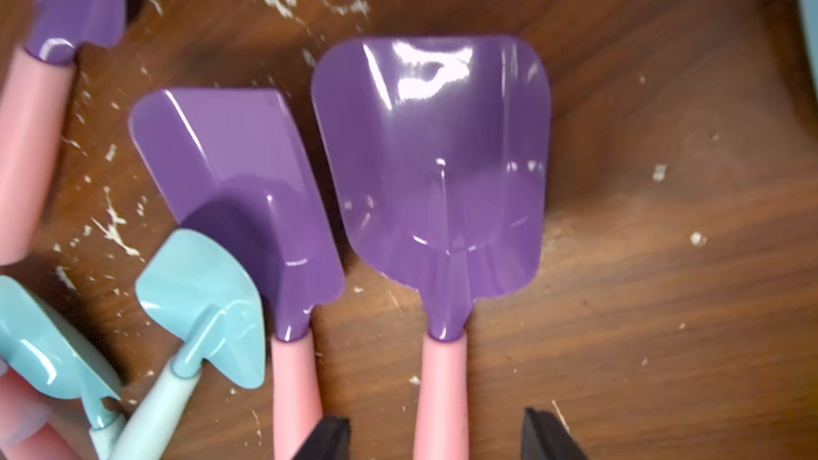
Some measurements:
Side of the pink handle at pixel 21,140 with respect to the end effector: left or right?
left

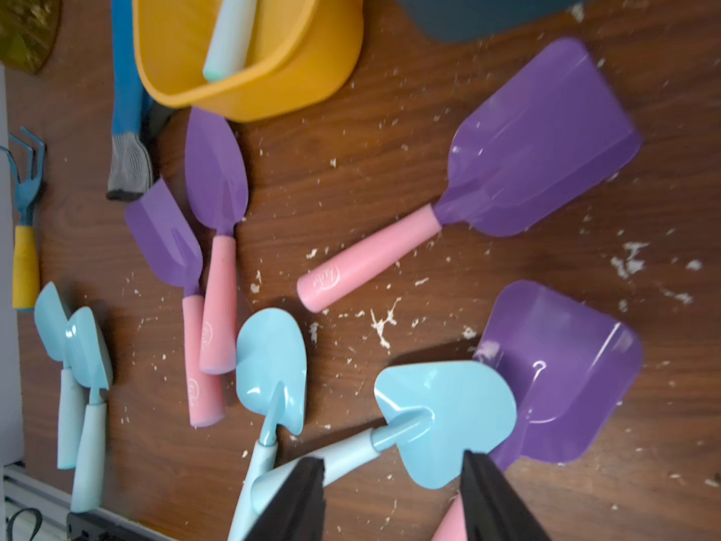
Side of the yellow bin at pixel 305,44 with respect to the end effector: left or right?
left

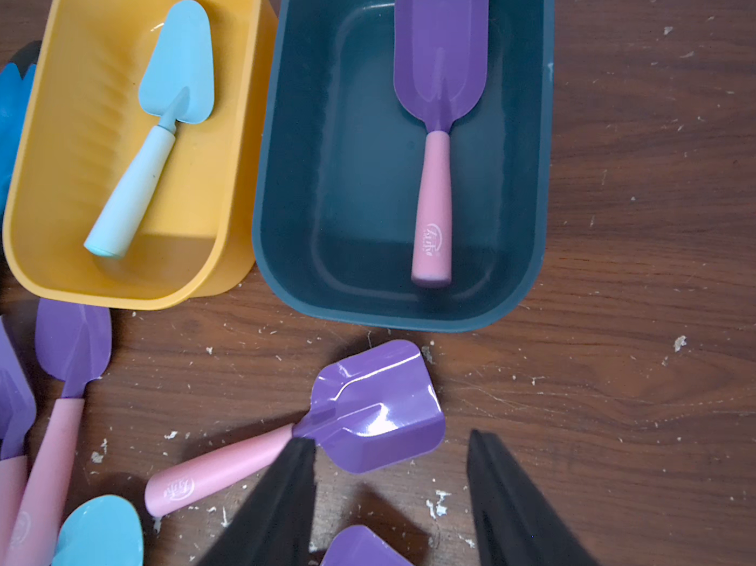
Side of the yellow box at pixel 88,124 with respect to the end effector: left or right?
left

